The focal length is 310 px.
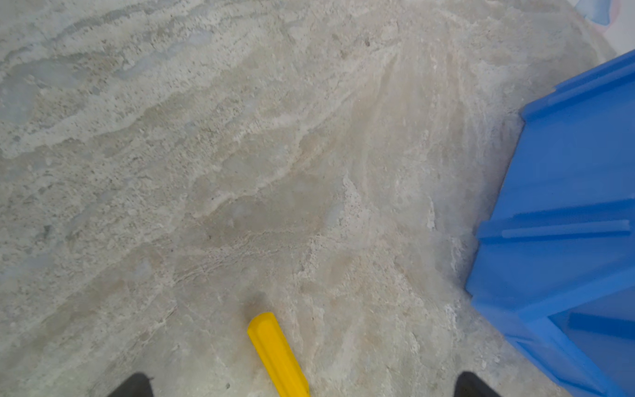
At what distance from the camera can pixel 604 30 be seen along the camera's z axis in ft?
1.48

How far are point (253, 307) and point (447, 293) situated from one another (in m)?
0.16

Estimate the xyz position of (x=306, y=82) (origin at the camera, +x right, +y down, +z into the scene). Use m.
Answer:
(-0.009, -0.077, 0.225)

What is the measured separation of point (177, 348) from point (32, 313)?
0.226 ft

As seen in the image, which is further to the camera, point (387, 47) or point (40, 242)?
point (387, 47)

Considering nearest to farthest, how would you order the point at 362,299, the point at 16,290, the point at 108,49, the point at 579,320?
the point at 16,290, the point at 108,49, the point at 362,299, the point at 579,320

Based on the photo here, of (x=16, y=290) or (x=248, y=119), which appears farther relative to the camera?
(x=248, y=119)

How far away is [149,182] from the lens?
17.1 centimetres

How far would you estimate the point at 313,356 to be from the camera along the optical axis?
197 millimetres

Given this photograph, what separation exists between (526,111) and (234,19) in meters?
0.28

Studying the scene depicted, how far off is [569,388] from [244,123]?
1.017 ft

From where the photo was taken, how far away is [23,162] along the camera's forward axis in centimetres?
14.8

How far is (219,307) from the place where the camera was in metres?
0.18

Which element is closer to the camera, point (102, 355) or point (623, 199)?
point (102, 355)

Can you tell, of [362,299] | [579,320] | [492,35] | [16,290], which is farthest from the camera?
[492,35]

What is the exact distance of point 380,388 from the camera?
21.3 cm

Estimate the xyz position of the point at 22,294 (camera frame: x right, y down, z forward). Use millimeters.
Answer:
(-140, 42, 140)

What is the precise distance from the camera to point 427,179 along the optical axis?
0.26 meters

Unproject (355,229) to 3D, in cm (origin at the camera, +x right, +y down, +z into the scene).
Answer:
(2.7, 2.2, 22.4)

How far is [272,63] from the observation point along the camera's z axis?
21.6 centimetres

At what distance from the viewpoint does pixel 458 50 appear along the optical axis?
0.30m

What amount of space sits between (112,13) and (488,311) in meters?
0.30

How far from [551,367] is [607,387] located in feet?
0.11
